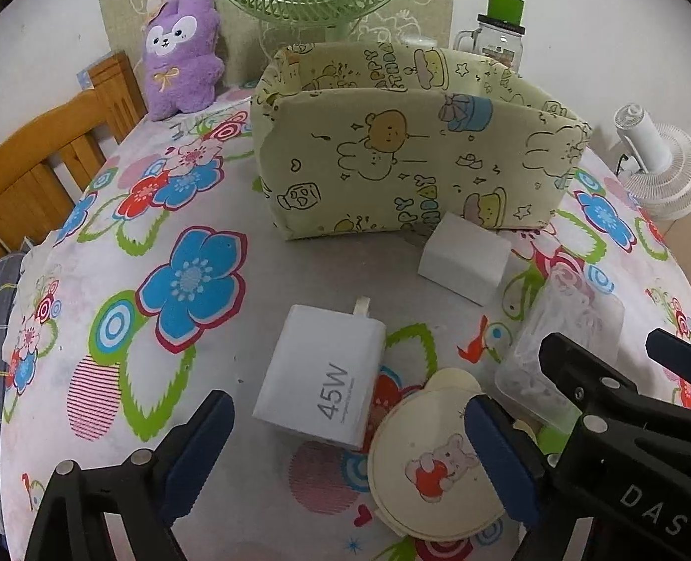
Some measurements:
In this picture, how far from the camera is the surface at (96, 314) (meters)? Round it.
0.17 meters
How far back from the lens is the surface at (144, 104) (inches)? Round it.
16 inches
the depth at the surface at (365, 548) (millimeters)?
96 millimeters
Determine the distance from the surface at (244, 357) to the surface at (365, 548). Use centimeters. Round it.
11 centimeters
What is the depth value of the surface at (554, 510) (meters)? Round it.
0.04 meters
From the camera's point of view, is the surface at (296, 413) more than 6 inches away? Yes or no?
no
